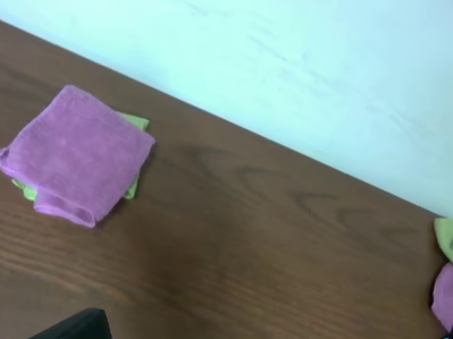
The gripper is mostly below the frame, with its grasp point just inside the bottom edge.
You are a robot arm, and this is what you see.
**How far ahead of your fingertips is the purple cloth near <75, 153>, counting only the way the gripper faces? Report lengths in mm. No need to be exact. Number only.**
338

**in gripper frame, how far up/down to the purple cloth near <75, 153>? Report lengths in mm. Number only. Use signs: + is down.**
71

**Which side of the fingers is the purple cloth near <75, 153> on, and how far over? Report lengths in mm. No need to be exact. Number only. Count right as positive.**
-237

